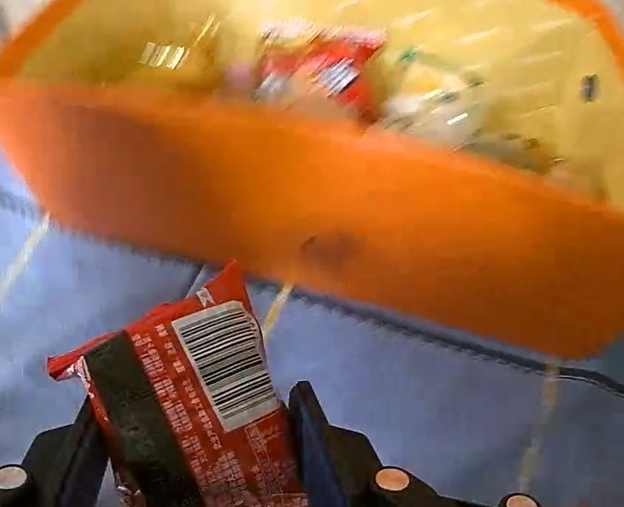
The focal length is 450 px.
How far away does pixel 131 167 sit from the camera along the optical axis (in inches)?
7.06

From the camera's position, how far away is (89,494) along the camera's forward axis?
0.253 ft

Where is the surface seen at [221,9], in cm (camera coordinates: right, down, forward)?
(-6.0, -18.8, 31.1)

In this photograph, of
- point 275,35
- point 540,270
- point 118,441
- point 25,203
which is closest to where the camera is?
point 118,441

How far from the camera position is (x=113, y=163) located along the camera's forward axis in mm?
179

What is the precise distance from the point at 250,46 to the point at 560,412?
0.330 meters

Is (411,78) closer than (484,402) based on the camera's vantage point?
No

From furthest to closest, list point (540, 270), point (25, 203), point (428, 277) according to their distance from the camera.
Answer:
point (25, 203), point (428, 277), point (540, 270)

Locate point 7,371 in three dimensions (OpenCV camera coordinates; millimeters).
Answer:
(-164, 65, 203)

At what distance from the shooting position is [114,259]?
0.242 meters

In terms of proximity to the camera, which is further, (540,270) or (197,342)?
(540,270)

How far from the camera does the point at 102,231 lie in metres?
0.239

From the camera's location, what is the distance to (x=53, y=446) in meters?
0.076

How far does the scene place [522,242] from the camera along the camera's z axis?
0.505 feet

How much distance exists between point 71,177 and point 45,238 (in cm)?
8.0

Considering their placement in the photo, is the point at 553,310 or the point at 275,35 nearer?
the point at 553,310

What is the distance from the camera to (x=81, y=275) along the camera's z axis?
23.6 cm

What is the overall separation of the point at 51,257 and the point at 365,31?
266 millimetres

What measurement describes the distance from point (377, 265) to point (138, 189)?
0.111 meters

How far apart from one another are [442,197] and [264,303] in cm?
11.5

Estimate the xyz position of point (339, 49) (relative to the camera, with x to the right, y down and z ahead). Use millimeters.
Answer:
(24, -140, 295)

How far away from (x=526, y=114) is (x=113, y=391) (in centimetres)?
33.2

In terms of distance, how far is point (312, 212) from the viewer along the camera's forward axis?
17.6 cm
